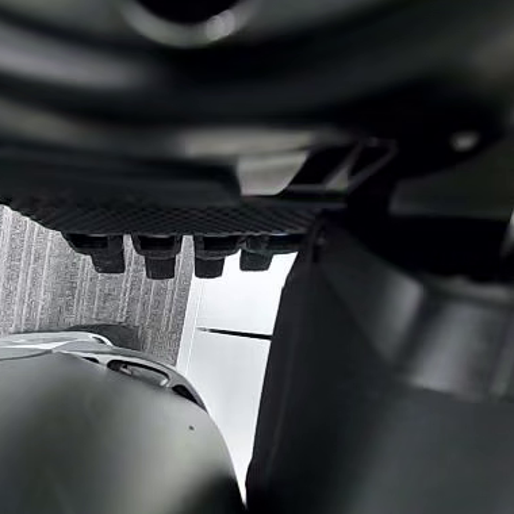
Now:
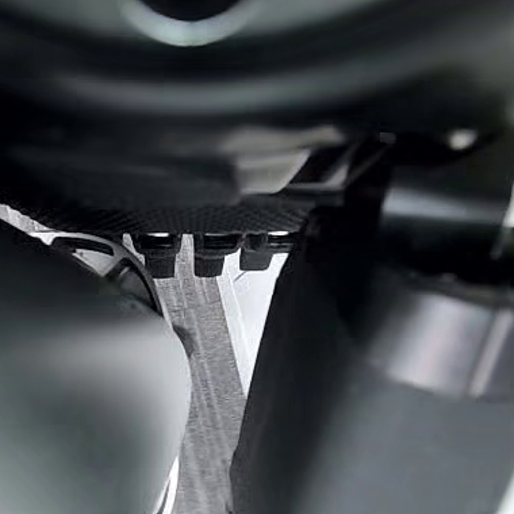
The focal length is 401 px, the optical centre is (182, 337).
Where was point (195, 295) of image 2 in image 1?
[160, 321]
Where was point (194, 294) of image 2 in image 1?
[159, 319]
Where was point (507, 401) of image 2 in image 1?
on the gripper
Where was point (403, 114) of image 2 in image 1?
on the gripper
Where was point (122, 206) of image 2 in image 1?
on the gripper
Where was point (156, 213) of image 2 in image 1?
on the gripper
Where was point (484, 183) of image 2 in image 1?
on the gripper
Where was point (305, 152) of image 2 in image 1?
on the gripper
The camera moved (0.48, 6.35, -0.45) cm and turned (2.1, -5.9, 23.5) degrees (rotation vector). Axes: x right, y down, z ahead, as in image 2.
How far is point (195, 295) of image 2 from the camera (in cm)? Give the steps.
Match in image 1: (160, 321)
Lens distortion: small
With the camera's turn undone = (160, 321) rotated by (-2.1, 5.9, -23.5) degrees = (199, 337)
Shift in y = 337 - 295 = 42 px
Pixels from centre = 337 - 337 = 0 px
Depth = (focal length · move down - pixels from centre · move ahead) / shift = (401 · 6.35 - 0 · (-0.45)) / 42 = (2546.35 - 0) / 42 = 2546.35 / 42 = 60.6 cm
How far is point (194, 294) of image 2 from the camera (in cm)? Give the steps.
Match in image 1: (159, 319)
Lens distortion: small
With the camera's turn undone = (159, 319) rotated by (-2.1, 5.9, -23.5) degrees = (197, 336)
Shift in y = 336 - 294 = 42 px
Pixels from centre = 336 - 337 = -1 px
Depth = (focal length · move down - pixels from centre · move ahead) / shift = (401 · 6.35 - (-1) · (-0.45)) / 42 = (2546.35 - 0.45) / 42 = 2545.9 / 42 = 60.6 cm
